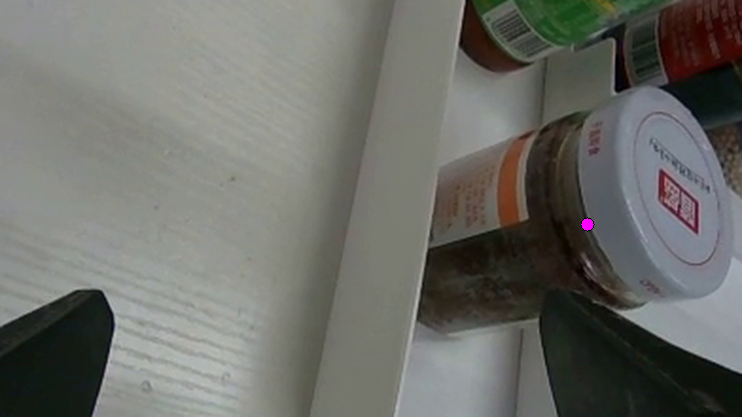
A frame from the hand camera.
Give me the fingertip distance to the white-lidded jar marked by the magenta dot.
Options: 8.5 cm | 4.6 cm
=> 8.5 cm
